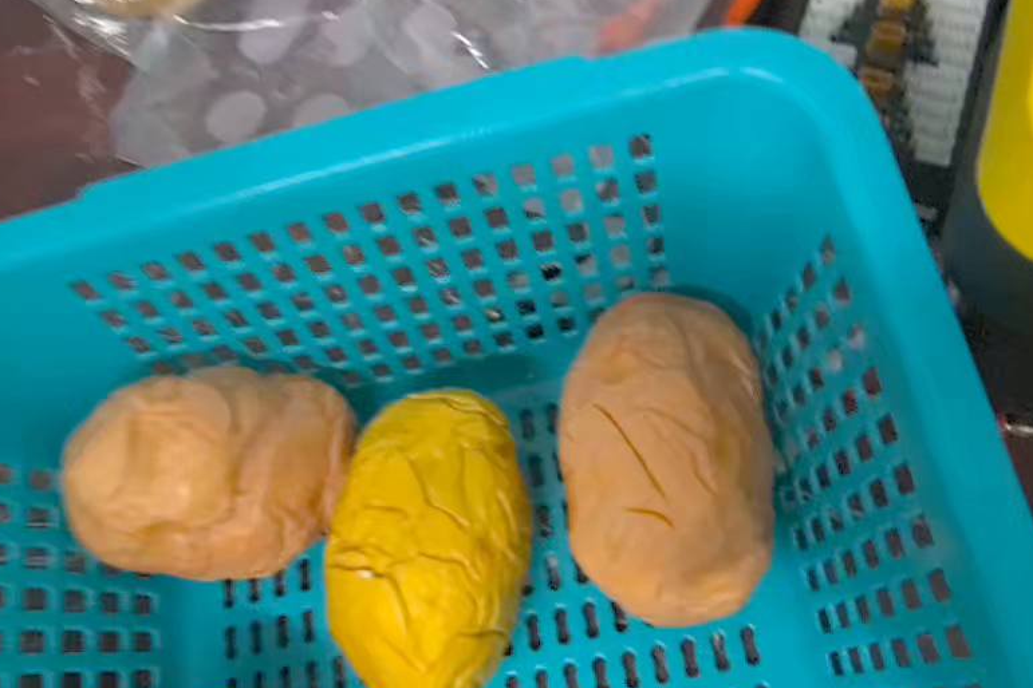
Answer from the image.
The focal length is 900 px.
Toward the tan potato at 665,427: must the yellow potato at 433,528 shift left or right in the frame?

Right.

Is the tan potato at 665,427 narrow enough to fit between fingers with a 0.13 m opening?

Yep.

